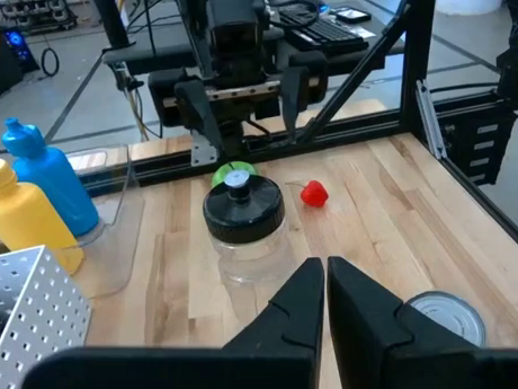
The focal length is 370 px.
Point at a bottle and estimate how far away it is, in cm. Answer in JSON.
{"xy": [43, 167], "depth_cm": 50.9}
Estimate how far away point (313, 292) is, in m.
0.080
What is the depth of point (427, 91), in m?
0.675
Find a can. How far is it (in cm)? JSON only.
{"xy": [438, 304], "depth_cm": 40.2}
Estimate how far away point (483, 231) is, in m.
0.516
